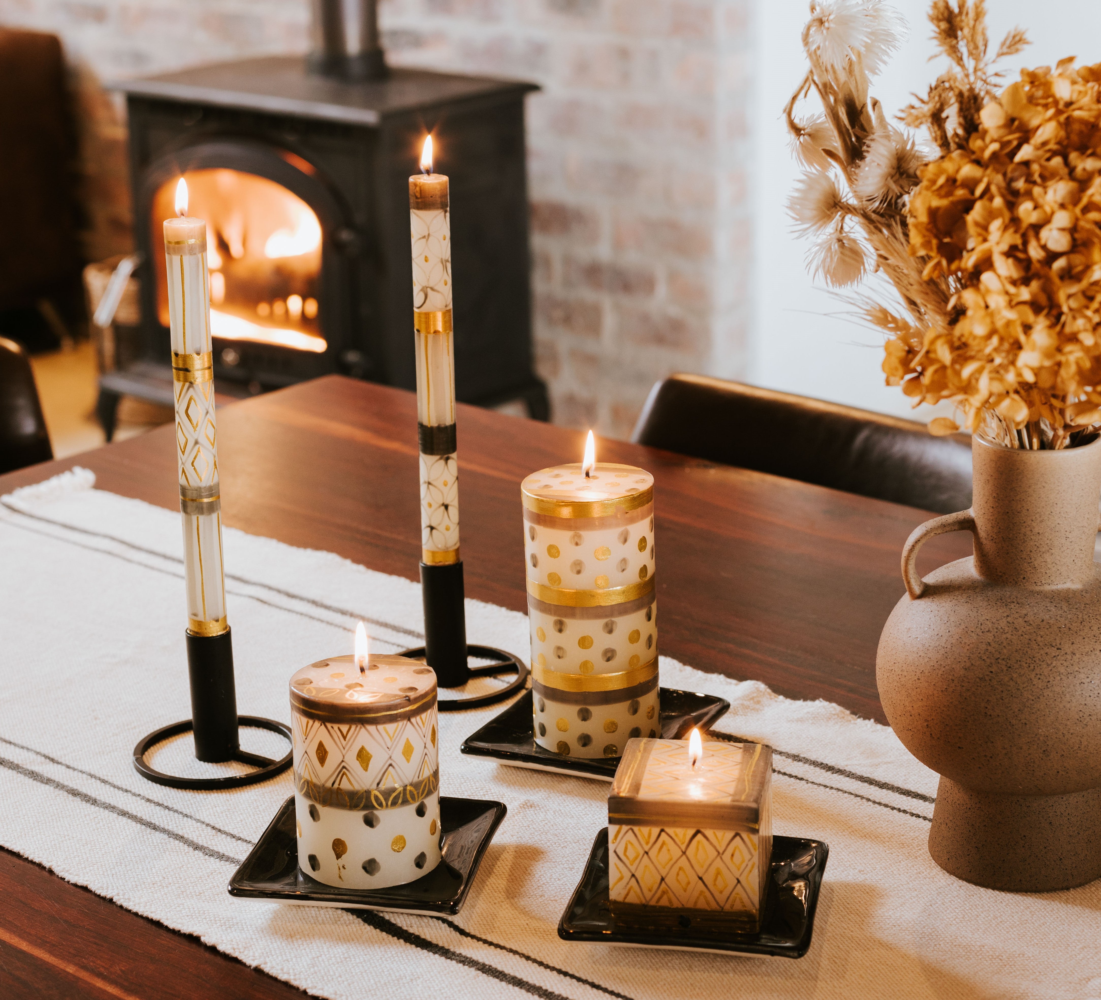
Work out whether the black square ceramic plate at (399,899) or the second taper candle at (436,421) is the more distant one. The second taper candle.
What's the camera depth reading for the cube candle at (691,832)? 1.02 m.
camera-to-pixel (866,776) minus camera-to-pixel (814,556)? -0.27 m.
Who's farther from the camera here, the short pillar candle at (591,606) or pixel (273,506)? Pixel (273,506).
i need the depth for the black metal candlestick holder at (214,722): 1.21 m.
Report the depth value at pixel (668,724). 1.22 m.
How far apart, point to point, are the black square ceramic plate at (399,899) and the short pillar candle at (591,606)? 0.20 m.
